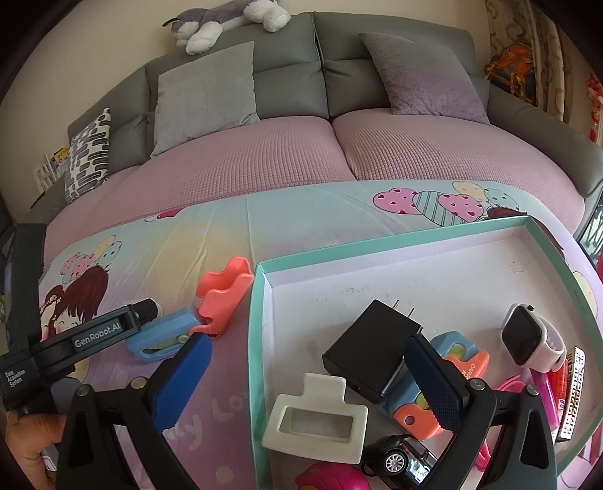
larger camera distance the surface at 337,329 or the surface at 392,355 = surface at 337,329
Distance (the surface at 337,329, the surface at 490,229) (cm) = 17.6
closer to viewer the surface at 127,349 vs the surface at 472,340 = surface at 472,340
the surface at 270,260 observed depth (cm) = 17.1
